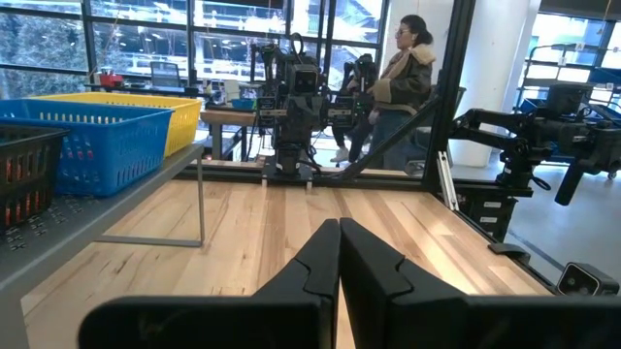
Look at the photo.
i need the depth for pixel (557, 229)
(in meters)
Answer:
2.75
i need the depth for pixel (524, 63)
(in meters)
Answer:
4.04
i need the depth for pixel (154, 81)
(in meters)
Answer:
4.10
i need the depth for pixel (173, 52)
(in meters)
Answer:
4.01
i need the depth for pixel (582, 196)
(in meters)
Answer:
3.73
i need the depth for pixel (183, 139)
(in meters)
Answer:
0.39
